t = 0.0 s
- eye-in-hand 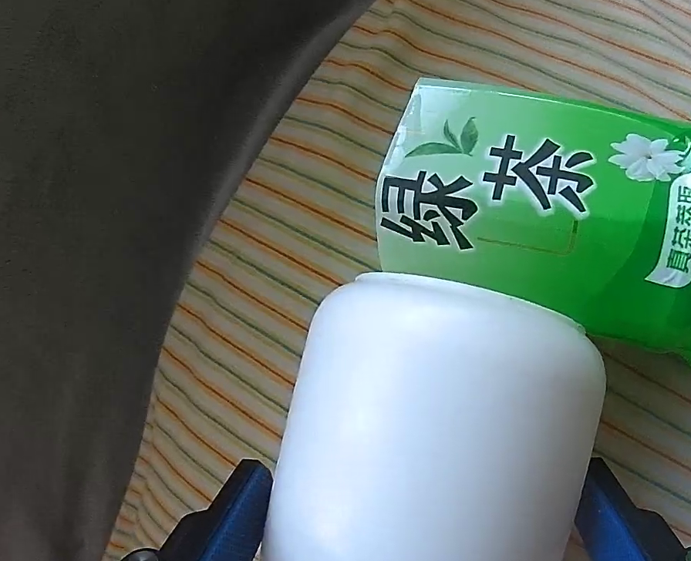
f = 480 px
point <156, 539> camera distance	0.149 metres
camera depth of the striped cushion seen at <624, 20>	0.119 metres
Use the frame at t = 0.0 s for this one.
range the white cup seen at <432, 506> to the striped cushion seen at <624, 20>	0.153 metres
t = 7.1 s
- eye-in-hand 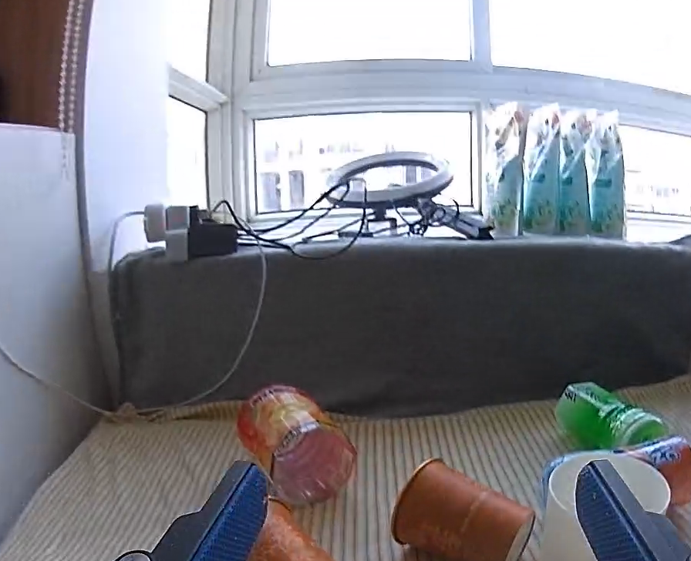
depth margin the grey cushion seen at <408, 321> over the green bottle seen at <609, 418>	0.195 metres
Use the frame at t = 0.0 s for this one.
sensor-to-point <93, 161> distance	0.150 metres
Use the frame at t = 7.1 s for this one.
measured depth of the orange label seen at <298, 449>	0.367 metres
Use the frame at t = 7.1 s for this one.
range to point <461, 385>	0.571 metres
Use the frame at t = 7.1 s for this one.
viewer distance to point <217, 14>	1.194 metres
